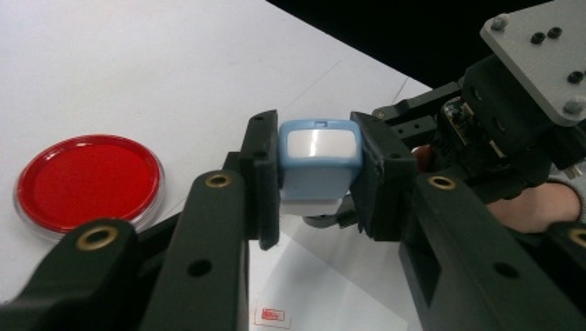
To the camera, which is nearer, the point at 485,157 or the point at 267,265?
the point at 485,157

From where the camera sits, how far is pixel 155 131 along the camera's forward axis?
0.789 feet

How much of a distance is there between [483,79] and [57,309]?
16.3 centimetres

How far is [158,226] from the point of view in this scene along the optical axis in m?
0.075

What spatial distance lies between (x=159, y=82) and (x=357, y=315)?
25.8 cm

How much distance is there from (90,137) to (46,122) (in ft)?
0.158

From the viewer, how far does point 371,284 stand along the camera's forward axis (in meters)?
0.207

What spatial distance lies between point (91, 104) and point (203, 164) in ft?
0.347

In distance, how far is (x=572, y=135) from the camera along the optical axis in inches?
4.68

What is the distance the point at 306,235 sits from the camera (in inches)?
8.59

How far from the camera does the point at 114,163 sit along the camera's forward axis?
0.642 feet

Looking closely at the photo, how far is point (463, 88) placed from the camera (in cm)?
15.1

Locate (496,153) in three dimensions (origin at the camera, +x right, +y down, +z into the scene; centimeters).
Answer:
(10.5, -0.6, 15.3)

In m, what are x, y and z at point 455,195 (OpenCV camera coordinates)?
(0.039, 0.007, 0.072)

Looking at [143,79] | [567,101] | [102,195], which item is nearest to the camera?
[567,101]

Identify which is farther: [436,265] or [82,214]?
[82,214]

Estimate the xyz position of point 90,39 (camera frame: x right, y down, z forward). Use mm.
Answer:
(-199, -125, 294)

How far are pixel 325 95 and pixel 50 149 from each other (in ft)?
0.861

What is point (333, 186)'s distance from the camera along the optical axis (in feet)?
0.333

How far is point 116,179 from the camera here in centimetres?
18.9

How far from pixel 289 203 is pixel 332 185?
0.72 inches

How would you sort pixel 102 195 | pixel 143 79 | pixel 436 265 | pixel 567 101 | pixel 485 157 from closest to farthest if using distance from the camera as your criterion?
pixel 436 265 < pixel 567 101 < pixel 485 157 < pixel 102 195 < pixel 143 79

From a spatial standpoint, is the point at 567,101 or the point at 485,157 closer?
the point at 567,101
